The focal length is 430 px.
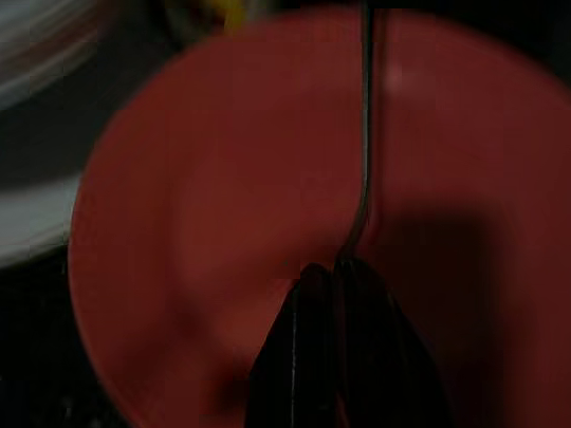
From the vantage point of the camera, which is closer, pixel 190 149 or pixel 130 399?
pixel 130 399

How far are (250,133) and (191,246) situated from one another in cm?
5.5

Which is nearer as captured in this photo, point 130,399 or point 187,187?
point 130,399

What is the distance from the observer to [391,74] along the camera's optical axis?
185mm

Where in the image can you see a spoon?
(363, 134)

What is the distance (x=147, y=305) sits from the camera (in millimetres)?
155

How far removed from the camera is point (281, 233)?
17.3 centimetres

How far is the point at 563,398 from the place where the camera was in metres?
0.124

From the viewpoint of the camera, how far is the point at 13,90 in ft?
0.531

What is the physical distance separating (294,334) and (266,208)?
4.05 inches

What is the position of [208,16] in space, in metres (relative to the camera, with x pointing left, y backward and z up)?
(0.047, -0.273, 0.123)

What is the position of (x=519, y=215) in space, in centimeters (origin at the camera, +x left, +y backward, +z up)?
(-8.9, -15.9, 0.0)

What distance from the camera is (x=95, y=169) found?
16.3cm

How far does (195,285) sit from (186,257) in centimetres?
1.2

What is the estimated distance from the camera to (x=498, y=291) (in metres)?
0.157

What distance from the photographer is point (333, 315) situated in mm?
89

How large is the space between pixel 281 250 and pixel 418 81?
9.2 centimetres
